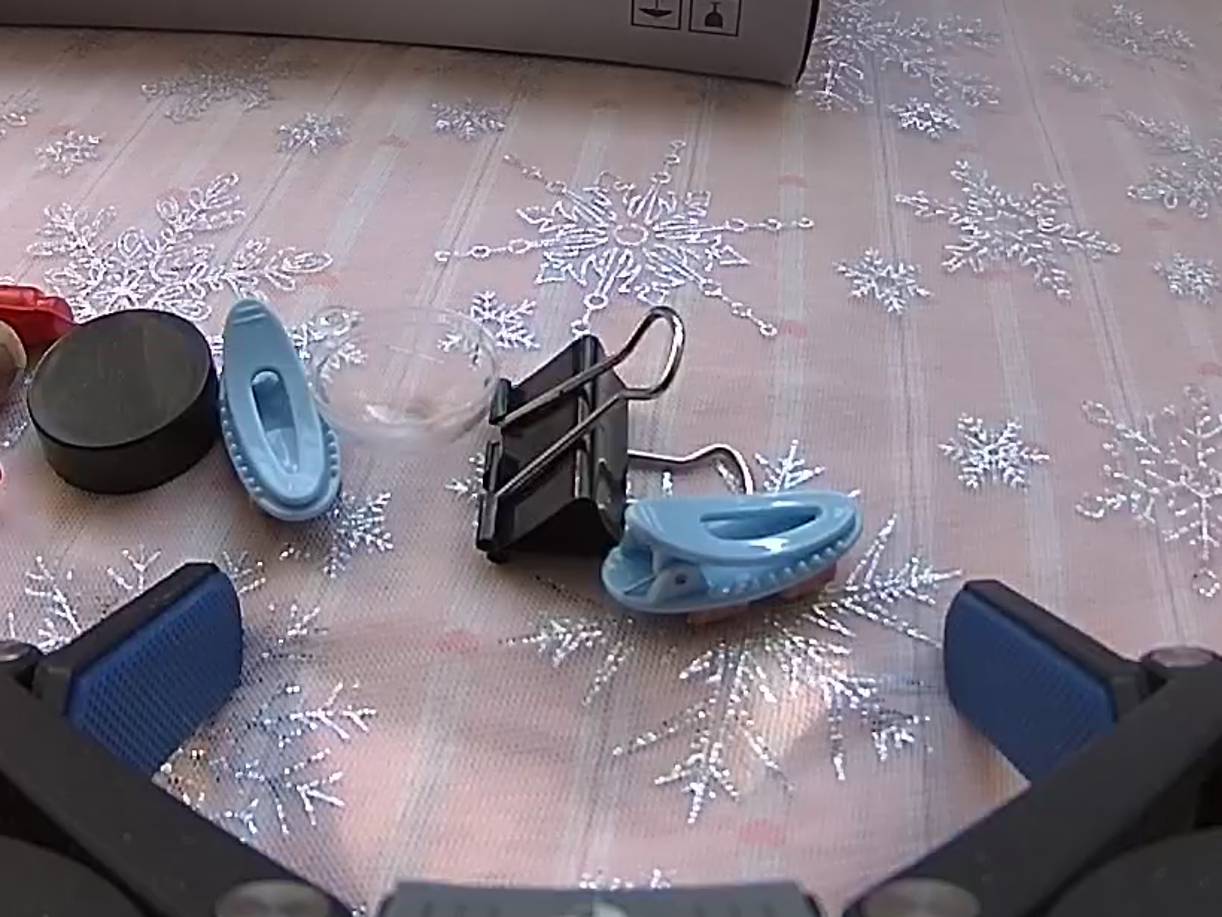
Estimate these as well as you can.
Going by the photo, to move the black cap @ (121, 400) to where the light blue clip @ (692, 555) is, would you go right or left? right
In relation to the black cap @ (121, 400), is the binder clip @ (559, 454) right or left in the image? right
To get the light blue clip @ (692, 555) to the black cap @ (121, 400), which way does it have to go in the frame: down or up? up
